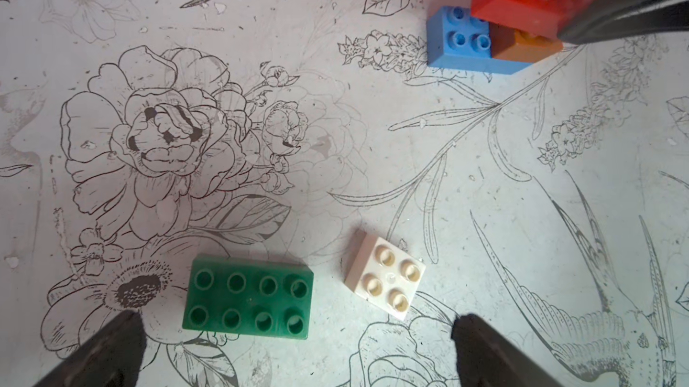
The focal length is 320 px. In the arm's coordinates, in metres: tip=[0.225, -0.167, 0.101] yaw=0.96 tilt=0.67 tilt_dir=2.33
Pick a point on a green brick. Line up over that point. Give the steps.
Green brick: at (249, 303)
Spot straight below the gripper: (280, 282)
Gap right in the image ≈ -0.015 m
Gap up in the image ≈ -0.010 m
Image right, in the arm's axes = (cos(yaw), sin(yaw)) = (cos(0.96), sin(0.96)) = (0.574, 0.819)
Image up, in the arm's axes = (-sin(yaw), cos(yaw)) = (-0.819, 0.574)
Move = gap right × image right + gap up × image up = -0.015 × (0.574, 0.819) + (-0.010) × (-0.819, 0.574) = (0.000, -0.018) m
Target = tip + move = (0.225, -0.167) + (0.000, -0.018) = (0.225, -0.185) m
Length of the move = √(0.000² + (-0.018)²) = 0.018 m
Lined up to begin with (within 0.02 m)? 0.018 < 0.02, so yes
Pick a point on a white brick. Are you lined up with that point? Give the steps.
White brick: at (386, 280)
Spot straight below the gripper: (280, 282)
Gap right in the image ≈ 0.059 m
Gap up in the image ≈ -0.001 m
Image right, in the arm's axes = (cos(yaw), sin(yaw)) = (cos(0.96), sin(0.96)) = (0.574, 0.819)
Image up, in the arm's axes = (-sin(yaw), cos(yaw)) = (-0.819, 0.574)
Move = gap right × image right + gap up × image up = 0.059 × (0.574, 0.819) + (-0.001) × (-0.819, 0.574) = (0.035, 0.048) m
Target = tip + move = (0.225, -0.167) + (0.035, 0.048) = (0.260, -0.119) m
Length of the move = √(0.035² + 0.048²) = 0.059 m
Lined up (within 0.02 m)? 0.059 ≥ 0.02, so no
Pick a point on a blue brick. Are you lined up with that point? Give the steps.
Blue brick: at (459, 39)
Spot straight below the gripper: (280, 282)
Gap right in the image ≈ 0.112 m
Gap up in the image ≈ 0.133 m
Image right, in the arm's axes = (cos(yaw), sin(yaw)) = (cos(0.96), sin(0.96)) = (0.574, 0.819)
Image up, in the arm's axes = (-sin(yaw), cos(yaw)) = (-0.819, 0.574)
Move = gap right × image right + gap up × image up = 0.112 × (0.574, 0.819) + 0.133 × (-0.819, 0.574) = (-0.045, 0.168) m
Target = tip + move = (0.225, -0.167) + (-0.045, 0.168) = (0.180, 0.001) m
Length of the move = √((-0.045)² + 0.168²) = 0.174 m
Lined up (within 0.02 m)? 0.174 ≥ 0.02, so no
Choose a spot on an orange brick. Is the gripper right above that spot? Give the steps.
Orange brick: at (525, 48)
Spot straight below the gripper: (280, 282)
Gap right in the image ≈ 0.144 m
Gap up in the image ≈ 0.124 m
Image right, in the arm's axes = (cos(yaw), sin(yaw)) = (cos(0.96), sin(0.96)) = (0.574, 0.819)
Image up, in the arm's axes = (-sin(yaw), cos(yaw)) = (-0.819, 0.574)
Move = gap right × image right + gap up × image up = 0.144 × (0.574, 0.819) + 0.124 × (-0.819, 0.574) = (-0.019, 0.189) m
Target = tip + move = (0.225, -0.167) + (-0.019, 0.189) = (0.206, 0.022) m
Length of the move = √((-0.019)² + 0.189²) = 0.190 m
Lined up (within 0.02 m)? 0.190 ≥ 0.02, so no
